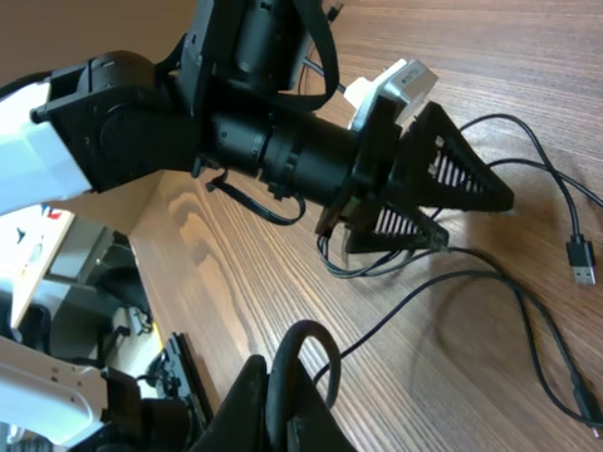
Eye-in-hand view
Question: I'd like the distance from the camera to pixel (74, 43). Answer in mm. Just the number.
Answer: 702

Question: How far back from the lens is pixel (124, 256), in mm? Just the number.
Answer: 2410

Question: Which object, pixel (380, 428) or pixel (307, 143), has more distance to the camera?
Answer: pixel (380, 428)

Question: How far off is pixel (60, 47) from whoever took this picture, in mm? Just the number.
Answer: 694

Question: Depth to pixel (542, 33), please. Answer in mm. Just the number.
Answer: 370

